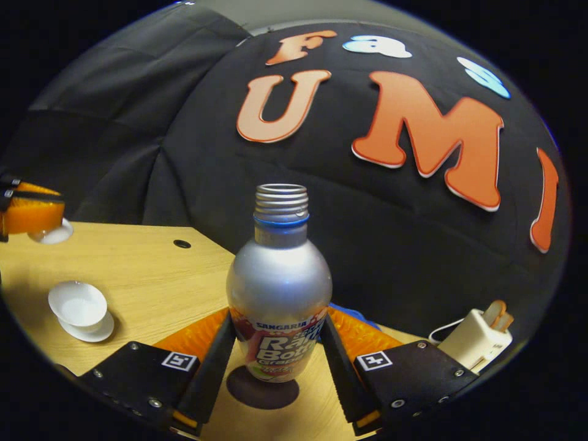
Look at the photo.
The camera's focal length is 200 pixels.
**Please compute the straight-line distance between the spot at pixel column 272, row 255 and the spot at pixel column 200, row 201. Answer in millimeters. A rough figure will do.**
610 mm.

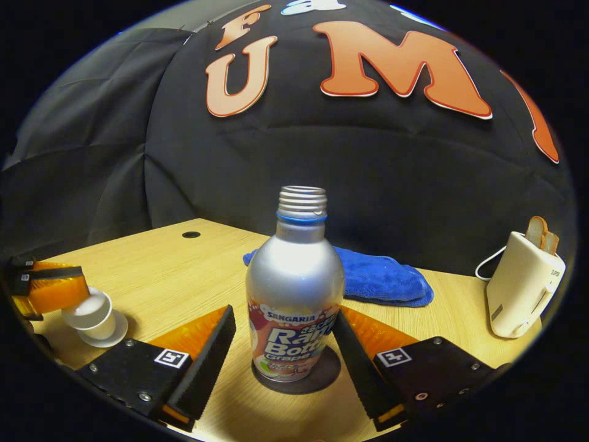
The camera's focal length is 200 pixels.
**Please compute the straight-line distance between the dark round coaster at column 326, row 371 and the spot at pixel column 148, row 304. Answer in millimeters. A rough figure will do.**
253 mm.

